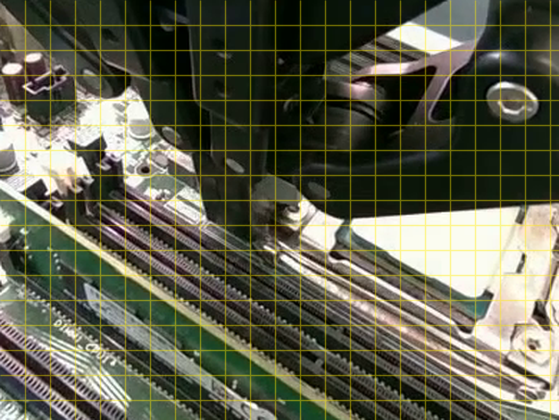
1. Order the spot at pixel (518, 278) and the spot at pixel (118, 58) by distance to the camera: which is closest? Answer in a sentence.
The spot at pixel (118, 58) is in front.
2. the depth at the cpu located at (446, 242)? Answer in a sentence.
It's about 153 mm away.
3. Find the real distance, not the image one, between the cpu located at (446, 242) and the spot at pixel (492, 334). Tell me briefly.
Around 26 mm, point to point.
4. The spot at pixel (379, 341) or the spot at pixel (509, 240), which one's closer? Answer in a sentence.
The spot at pixel (379, 341) is the nearer one.
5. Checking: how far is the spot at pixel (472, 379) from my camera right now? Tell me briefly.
Estimated at 135 mm.
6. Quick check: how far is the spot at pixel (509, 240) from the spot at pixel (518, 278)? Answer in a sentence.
It comes to 13 mm.
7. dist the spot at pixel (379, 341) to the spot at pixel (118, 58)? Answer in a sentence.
The distance is about 87 mm.
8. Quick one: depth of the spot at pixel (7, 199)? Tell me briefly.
Close to 118 mm.
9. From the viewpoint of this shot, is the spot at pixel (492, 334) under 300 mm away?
Yes
